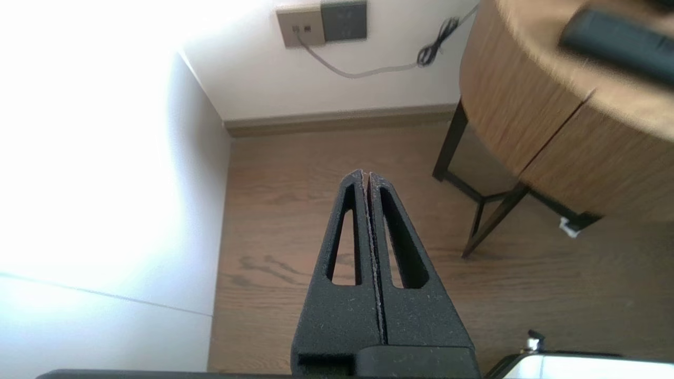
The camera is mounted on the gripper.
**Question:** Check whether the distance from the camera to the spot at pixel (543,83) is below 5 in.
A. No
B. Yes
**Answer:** A.

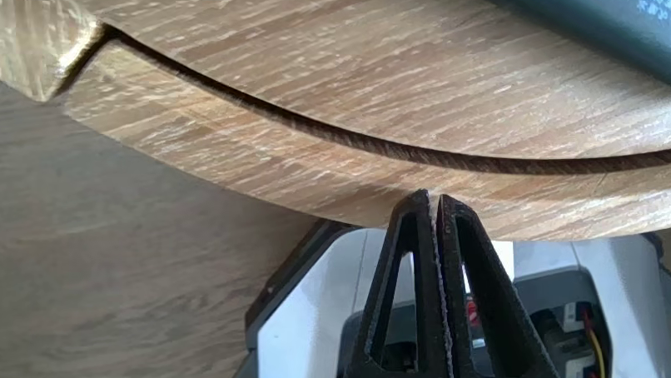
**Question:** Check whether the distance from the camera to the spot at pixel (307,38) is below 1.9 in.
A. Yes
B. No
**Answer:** B.

